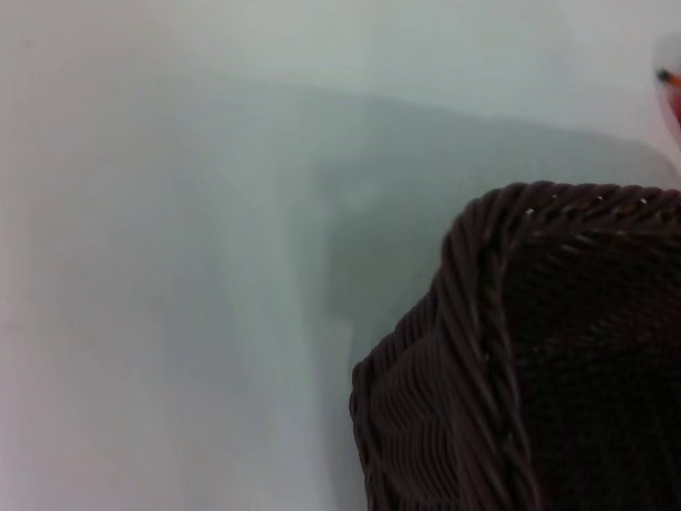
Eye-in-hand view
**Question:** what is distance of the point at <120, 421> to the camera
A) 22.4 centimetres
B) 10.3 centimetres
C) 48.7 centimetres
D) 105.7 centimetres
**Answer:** A

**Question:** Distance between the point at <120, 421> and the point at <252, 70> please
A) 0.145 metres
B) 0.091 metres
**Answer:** A

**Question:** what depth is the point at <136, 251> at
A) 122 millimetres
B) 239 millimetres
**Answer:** B

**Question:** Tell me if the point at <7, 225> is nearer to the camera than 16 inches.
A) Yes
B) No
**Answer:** A

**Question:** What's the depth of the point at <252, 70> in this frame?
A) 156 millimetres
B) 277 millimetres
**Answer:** B

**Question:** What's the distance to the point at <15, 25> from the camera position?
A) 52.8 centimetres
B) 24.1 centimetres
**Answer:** B

